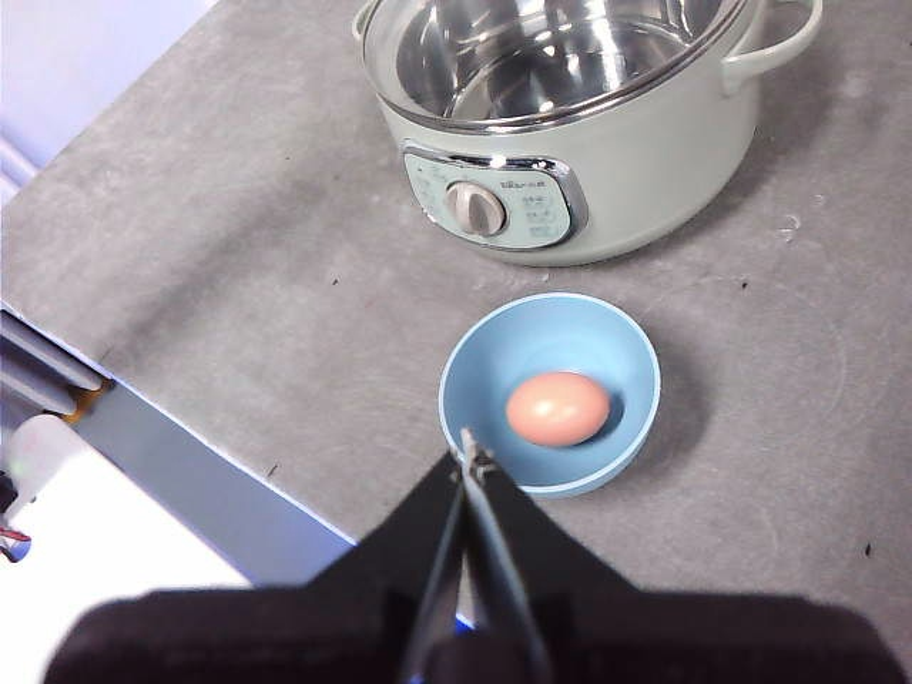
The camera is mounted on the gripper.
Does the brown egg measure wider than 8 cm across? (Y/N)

N

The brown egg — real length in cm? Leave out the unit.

5.8

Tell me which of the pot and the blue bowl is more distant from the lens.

blue bowl

